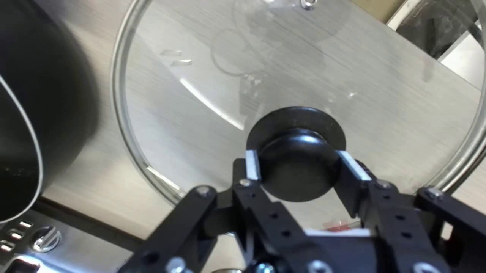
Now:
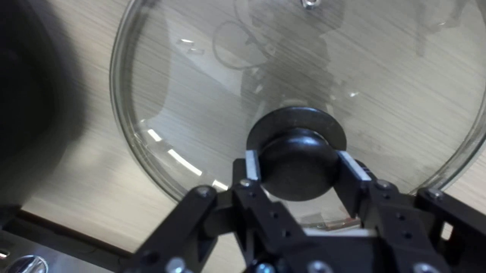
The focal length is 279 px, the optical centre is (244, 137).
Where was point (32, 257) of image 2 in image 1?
[49, 228]
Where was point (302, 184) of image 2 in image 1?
moved
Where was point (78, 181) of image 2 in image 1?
[88, 170]
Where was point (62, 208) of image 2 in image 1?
[72, 192]
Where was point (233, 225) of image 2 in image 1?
on the gripper
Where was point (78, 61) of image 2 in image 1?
[99, 83]
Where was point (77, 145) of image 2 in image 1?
[90, 141]
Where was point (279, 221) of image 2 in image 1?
on the gripper
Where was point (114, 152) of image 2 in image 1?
[117, 147]
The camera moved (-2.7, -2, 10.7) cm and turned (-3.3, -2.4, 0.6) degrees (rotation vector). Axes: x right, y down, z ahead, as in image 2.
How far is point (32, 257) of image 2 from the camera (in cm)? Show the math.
Match in image 1: (49, 228)
Lens distortion: small
Corrected for the turn = (49, 228) rotated by (3.3, 2.4, -0.6) degrees = (70, 210)
Parallax in y = 210 - 257 = -47 px
Pixels from centre = 210 - 137 = 73 px
Depth = (focal length × move down - pixels from centre × move ahead) / parallax = (279 × (-2) - 73 × 10.7) / (-47) = (-558 - 781.1) / (-47) = -1339.1 / (-47) = 28.5 cm
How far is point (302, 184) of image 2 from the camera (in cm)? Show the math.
Match in image 1: it moved, so can't triangulate
Depth ≈ 16.6 cm
